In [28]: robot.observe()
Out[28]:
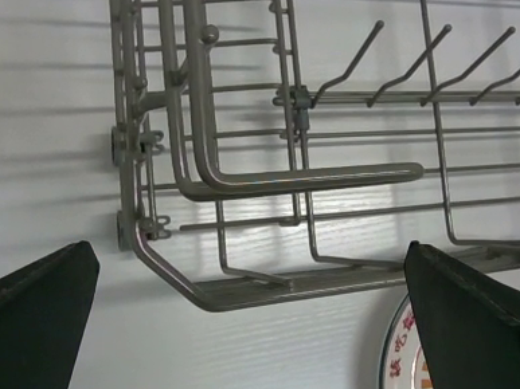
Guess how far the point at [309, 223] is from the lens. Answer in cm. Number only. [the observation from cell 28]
38.0
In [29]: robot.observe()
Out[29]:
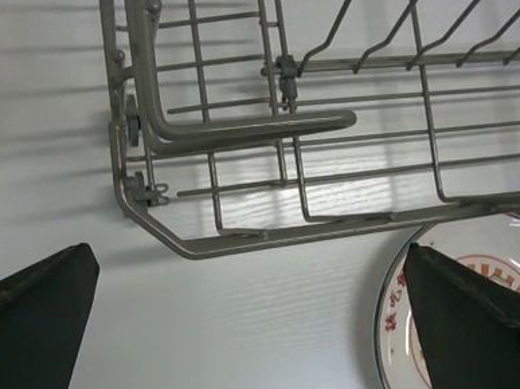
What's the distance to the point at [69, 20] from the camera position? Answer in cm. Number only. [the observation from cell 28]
34.9
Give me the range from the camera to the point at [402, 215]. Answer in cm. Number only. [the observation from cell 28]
40.5
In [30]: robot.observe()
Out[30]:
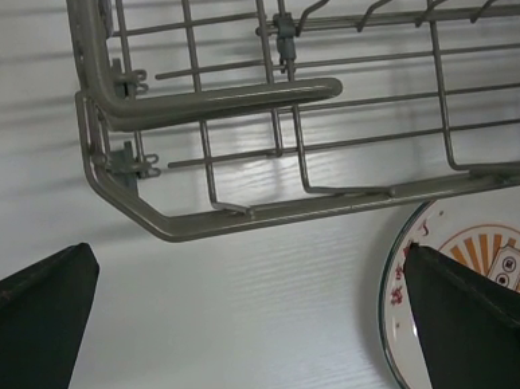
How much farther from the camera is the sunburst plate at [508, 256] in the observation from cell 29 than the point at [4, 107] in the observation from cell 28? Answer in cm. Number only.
10.5
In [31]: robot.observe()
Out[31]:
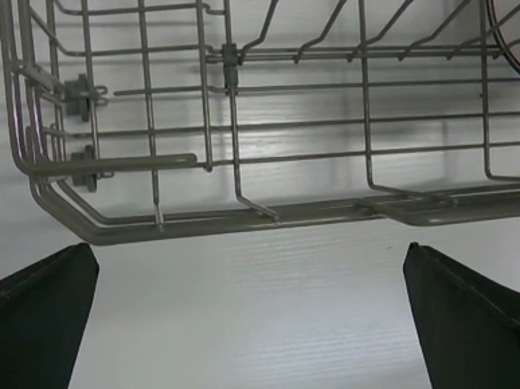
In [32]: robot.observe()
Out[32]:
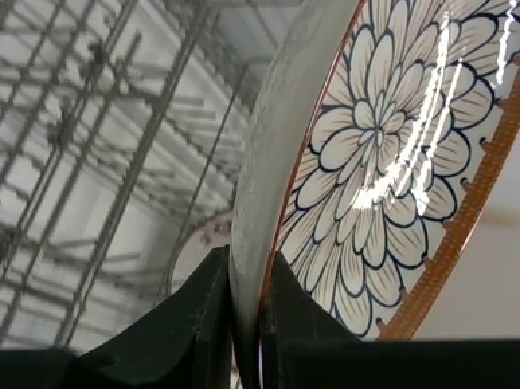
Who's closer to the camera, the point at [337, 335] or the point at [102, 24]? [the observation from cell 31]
point at [102, 24]
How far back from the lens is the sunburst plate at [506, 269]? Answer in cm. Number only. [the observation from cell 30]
41.5
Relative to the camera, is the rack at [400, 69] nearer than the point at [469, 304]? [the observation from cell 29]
No
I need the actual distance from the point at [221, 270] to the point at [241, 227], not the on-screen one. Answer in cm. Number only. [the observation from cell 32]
1.3
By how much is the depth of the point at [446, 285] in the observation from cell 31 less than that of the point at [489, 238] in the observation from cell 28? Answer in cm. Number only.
31.2
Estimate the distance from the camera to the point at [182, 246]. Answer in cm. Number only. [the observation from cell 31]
42.8
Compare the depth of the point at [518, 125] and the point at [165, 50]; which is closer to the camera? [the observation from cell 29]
point at [165, 50]
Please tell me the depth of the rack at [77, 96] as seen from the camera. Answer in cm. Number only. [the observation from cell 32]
50.0
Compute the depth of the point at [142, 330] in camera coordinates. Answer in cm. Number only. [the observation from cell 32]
8.6
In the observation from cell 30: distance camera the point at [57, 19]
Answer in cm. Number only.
34.8
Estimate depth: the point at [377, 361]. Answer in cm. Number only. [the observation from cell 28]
39.3
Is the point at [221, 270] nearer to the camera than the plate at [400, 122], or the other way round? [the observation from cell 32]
point at [221, 270]
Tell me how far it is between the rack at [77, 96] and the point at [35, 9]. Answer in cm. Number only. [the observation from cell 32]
8.3
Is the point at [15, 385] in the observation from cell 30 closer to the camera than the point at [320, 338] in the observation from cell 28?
Yes
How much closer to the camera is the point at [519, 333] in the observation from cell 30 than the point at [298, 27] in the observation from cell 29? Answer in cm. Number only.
32.2
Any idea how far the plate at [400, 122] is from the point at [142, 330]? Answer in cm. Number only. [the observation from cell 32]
15.3
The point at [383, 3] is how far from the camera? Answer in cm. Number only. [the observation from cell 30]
38.4
